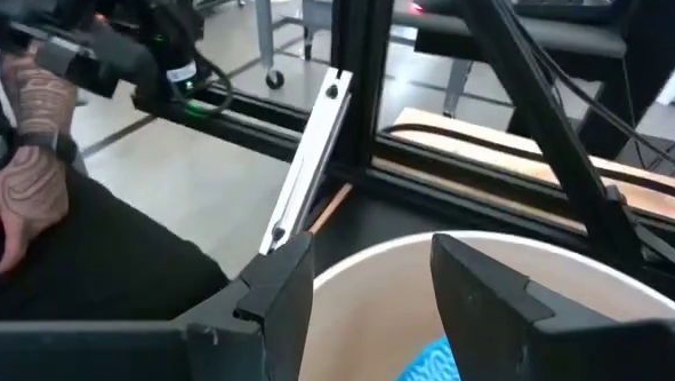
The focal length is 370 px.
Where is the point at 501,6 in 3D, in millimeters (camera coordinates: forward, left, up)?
(213, -95, 107)

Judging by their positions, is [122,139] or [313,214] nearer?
[313,214]

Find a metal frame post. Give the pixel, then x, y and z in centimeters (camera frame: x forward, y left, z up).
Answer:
[310,163], at (27.7, 2.1, 2.1)

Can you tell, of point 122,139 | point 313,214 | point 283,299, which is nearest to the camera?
point 283,299

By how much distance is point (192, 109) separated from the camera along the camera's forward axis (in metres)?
0.393

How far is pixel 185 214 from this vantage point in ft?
4.410

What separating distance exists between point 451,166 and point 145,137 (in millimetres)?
1731

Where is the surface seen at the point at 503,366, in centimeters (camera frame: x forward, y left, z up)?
(7.0, -3.1, -3.3)

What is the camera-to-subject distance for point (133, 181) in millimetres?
1472

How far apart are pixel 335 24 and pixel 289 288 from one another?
231 millimetres

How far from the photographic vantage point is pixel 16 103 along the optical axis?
0.962 feet

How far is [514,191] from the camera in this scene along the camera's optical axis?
0.317 meters

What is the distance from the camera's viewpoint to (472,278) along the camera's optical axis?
0.263ft

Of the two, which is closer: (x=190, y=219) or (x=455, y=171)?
(x=455, y=171)

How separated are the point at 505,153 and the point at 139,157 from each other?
1.610m

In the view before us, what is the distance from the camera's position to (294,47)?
2.354 m

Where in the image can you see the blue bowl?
(428, 365)

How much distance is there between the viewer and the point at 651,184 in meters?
0.352

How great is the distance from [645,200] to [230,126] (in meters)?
0.397
